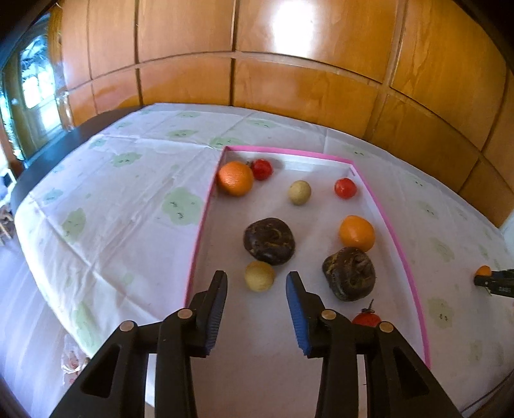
In a pixel editor, which arrow, left or right, would you hold to drag a marker placed on the red tomato at 345,187 over to the small tan round fruit at 259,275?
Answer:
left
Placing cropped thumbnails of the dark fruit at 349,270 and the small tan round fruit at 259,275 side by side in their original left-to-right order, which would be at the left end, the dark fruit at 349,270 or the small tan round fruit at 259,275?
Answer:
the small tan round fruit
After applying np.flipud to the image, which would appear lower, the small tan round fruit at 259,275 or the red tomato at 345,187?
Answer:
the red tomato
Someone says the dark fruit at 349,270 is farther from the camera than the red tomato at 345,187. Are they right?
Answer:
no
If this picture were rotated 90 degrees clockwise, which of the small tan round fruit at 259,275 or the red tomato at 345,187 would be further left?
Answer:
the small tan round fruit
To slide the dark fruit at 349,270 toward the centre of the photo, which side of it should I push, left or right?
Answer:
right
